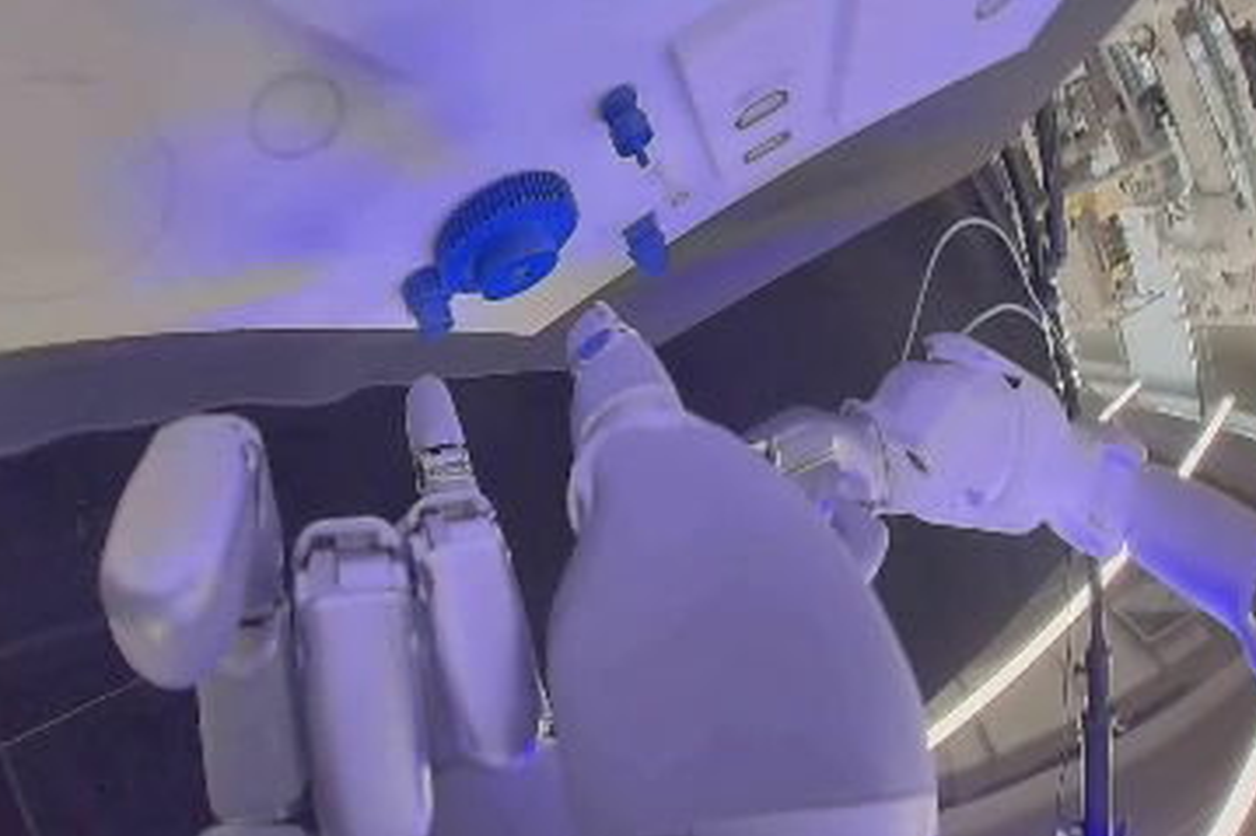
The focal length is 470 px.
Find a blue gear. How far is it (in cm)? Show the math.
Position in the image: (509, 236)
Endpoints: (439, 264), (575, 210)
Span in pixels = √((575 − 439)² + (264 − 210)²) = 146 px
Actual span ≈ 5.5 cm
Depth = focal length × actual span / span in pixels = 470 × 5.5 / 146 = 17.7 cm
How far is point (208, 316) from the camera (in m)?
0.135
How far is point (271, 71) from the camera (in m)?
0.074
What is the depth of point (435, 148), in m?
0.125
